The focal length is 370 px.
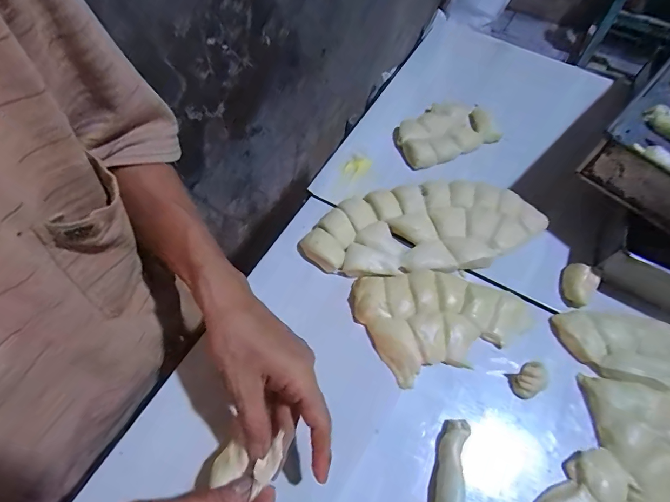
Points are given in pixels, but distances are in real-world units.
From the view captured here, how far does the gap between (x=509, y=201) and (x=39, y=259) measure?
0.46 metres

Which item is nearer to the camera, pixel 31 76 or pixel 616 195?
pixel 31 76

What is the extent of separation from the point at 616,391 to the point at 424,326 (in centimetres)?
18.7

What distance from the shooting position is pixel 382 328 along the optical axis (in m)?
0.37

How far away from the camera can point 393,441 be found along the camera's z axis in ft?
1.09

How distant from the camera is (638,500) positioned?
30.7 cm

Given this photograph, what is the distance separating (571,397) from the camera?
356 millimetres

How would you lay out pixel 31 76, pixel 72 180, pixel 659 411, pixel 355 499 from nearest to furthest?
pixel 31 76
pixel 72 180
pixel 355 499
pixel 659 411

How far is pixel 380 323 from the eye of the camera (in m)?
0.37

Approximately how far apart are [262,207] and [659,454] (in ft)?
3.19

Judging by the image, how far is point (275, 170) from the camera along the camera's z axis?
3.464 ft

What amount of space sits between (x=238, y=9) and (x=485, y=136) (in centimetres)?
51.7

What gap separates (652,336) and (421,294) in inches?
9.36

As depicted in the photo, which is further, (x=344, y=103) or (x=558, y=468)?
(x=344, y=103)

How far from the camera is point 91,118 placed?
29.1 centimetres

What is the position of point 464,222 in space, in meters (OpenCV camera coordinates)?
(0.154, -0.034, 0.436)

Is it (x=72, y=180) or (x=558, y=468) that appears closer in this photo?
(x=72, y=180)

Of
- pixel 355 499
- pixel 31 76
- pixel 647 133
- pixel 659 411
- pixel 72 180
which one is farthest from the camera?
pixel 647 133

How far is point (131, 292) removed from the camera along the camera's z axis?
0.34 metres

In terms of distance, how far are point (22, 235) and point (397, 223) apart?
33.6 cm

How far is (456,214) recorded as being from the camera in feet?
1.45

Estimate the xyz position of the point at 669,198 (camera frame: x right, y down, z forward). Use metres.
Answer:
(0.333, -0.052, 0.367)

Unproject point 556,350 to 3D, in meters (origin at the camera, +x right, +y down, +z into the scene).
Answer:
(0.228, 0.102, 0.379)
